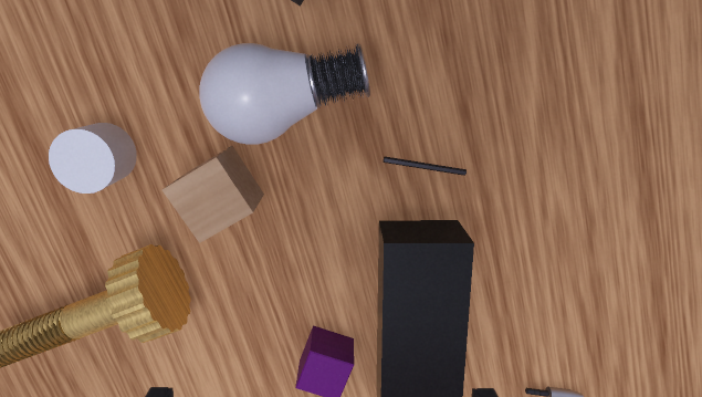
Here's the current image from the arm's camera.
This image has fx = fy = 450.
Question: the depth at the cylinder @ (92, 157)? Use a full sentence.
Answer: From the viewpoint of this photo, the cylinder @ (92, 157) is 21.9 centimeters away.

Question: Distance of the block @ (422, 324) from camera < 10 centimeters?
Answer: No.

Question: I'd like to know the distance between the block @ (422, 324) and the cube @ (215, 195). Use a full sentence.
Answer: The cube @ (215, 195) lies at a distance from the block @ (422, 324) of about 12.4 centimeters.

